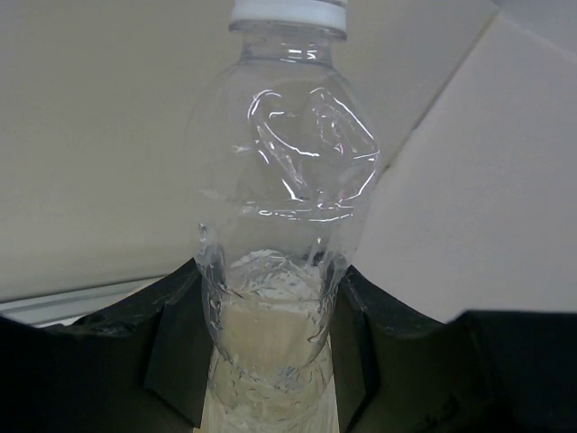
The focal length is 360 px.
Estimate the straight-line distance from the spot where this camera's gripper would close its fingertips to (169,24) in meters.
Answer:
0.292

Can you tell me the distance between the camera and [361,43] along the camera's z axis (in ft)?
1.517

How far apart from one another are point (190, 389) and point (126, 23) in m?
0.330

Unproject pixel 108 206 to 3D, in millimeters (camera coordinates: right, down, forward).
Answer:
(-233, -18, 456)

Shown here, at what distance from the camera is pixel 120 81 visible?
34.9cm

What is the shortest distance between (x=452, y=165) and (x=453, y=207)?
0.234 ft

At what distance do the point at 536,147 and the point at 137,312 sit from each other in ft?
1.894

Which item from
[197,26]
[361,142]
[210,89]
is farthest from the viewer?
[361,142]

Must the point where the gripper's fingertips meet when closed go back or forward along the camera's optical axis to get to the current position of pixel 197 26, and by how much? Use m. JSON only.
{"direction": "forward", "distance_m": 0.197}

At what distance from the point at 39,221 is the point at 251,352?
0.411 m

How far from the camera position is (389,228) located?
27.64 inches

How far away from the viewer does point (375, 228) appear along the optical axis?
28.70 inches

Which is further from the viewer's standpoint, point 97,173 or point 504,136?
point 504,136

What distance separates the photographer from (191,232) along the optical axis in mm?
579

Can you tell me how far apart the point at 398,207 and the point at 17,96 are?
0.591 meters

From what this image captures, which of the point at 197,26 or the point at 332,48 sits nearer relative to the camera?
the point at 197,26

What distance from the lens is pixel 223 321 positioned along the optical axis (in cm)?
12.8

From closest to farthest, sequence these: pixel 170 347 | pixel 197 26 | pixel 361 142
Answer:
1. pixel 170 347
2. pixel 197 26
3. pixel 361 142

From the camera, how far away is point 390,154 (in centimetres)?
69.2

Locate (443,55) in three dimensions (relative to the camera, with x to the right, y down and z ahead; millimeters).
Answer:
(245, -260, 555)

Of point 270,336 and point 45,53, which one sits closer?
point 270,336

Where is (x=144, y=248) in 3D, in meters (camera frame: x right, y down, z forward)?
(-0.225, 0.045, 0.552)

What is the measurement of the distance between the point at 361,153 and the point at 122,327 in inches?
23.59

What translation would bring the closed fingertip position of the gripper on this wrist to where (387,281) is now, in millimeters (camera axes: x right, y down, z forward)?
(204, 108, 562)

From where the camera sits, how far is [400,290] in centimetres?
68.7

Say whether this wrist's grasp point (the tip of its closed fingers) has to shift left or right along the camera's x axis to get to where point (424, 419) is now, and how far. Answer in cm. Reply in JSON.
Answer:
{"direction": "right", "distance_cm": 2.6}

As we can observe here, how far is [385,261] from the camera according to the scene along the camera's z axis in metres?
0.711
